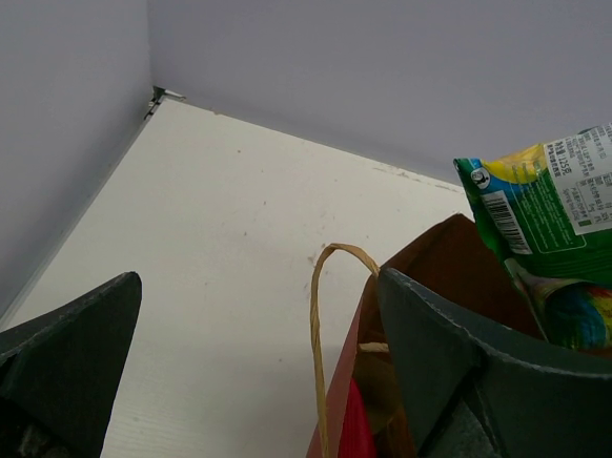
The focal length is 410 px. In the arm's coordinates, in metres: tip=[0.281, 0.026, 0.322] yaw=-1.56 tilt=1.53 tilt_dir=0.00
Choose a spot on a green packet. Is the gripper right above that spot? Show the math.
Green packet: at (541, 200)
Where the gripper would land: (211, 440)
Offset right in the picture: about 0.139 m
Offset up in the picture: about 0.055 m
Picture right, in the arm's axes = (cos(yaw), sin(yaw)) = (cos(-1.56), sin(-1.56)) = (0.011, -1.000)
Picture up, in the arm's axes = (-sin(yaw), cos(yaw)) = (1.000, 0.011)
Move = offset right * picture right + offset up * picture up = 0.139 * (0.011, -1.000) + 0.055 * (1.000, 0.011) = (0.057, -0.138) m
Target = tip + move = (0.281, 0.026) + (0.057, -0.138) = (0.338, -0.112) m
Length of the move = sqrt(0.057^2 + (-0.138)^2) = 0.149 m
Lined up (within 0.02 m)? 0.149 >= 0.02, so no
